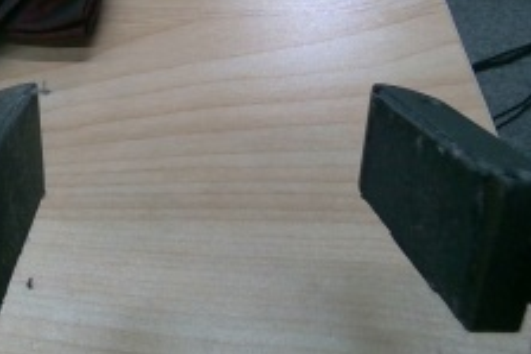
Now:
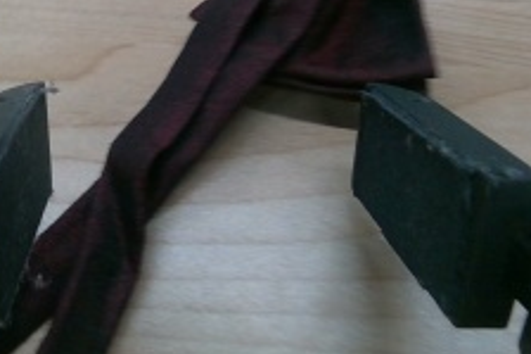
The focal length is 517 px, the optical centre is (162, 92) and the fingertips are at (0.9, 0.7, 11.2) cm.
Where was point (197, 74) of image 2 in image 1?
out of view
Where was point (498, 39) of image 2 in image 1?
[160, 7]
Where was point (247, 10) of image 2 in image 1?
out of view
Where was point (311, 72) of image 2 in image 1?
[23, 27]
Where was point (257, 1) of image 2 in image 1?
out of view
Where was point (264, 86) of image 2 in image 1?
[1, 39]
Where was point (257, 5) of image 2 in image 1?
out of view
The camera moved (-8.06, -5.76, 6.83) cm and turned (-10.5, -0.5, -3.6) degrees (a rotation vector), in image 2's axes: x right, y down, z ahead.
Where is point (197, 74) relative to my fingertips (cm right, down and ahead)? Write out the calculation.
Same point in image 1: out of view, so can't triangulate
Depth by eye ≈ 12.1 cm
Right of the camera = (x − centre x) × depth ÷ focal length = (197 − 162) × 12.1 ÷ 517 = 0.8 cm
Down from the camera = (y − centre y) × depth ÷ focal length = (74 − 92) × 12.1 ÷ 517 = -0.4 cm
Offset = (right, down, depth) − fingertips = (0.8, -0.4, 12.1) − (0.9, 0.7, 11.2) = (-0.1, -1.1, 0.9) cm
Between the fingers? maybe
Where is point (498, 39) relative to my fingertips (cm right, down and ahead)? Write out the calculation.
Same point in image 1: (160, 7)
Lens distortion: small
Without the rotation = (160, 7) rotated by (10.5, 0.5, 3.6) degrees = (173, -94)
Parallax in x = 173 − 498 = -325 px
Pixels from centre = 173 − 162 = 11 px
Depth = (focal length × move right − pixels from centre × move ahead) ÷ parallax = (517 × (-8.06) − 11 × 6.83) ÷ (-325) = (-4167.02 − 75.13) ÷ (-325) = -4242.15 ÷ (-325) = 13.1 cm
Right of the camera = (x − centre x) × depth ÷ focal length = (498 − 162) × 13.1 ÷ 517 = 8.5 cm
Down from the camera = (y − centre y) × depth ÷ focal length = (39 − 92) × 13.1 ÷ 517 = -1.3 cm
Offset = (right, down, depth) − fingertips = (8.5, -1.3, 13.1) − (0.9, 0.7, 11.2) = (7.6, -2.0, 1.9) cm
Between the fingers? no
